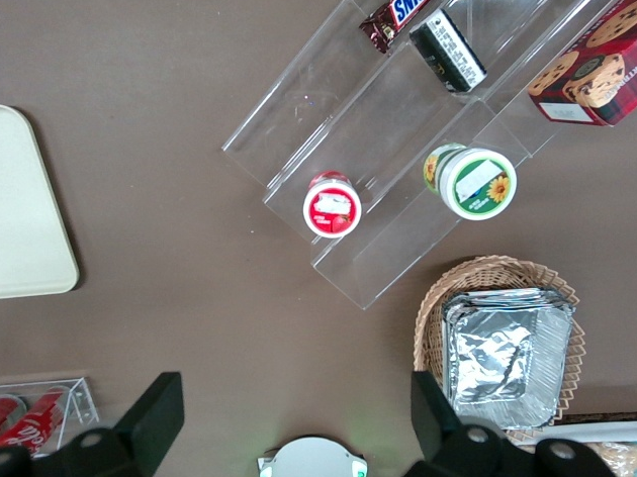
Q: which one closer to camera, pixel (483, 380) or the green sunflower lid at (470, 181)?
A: The green sunflower lid at (470, 181) sits closer.
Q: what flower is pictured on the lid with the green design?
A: sunflower
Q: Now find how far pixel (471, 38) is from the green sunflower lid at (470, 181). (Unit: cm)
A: Just about 26.6 cm.
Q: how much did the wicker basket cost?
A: i can't tell the basket's price from a photo.
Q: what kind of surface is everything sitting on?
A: a plain brownish-grey surface
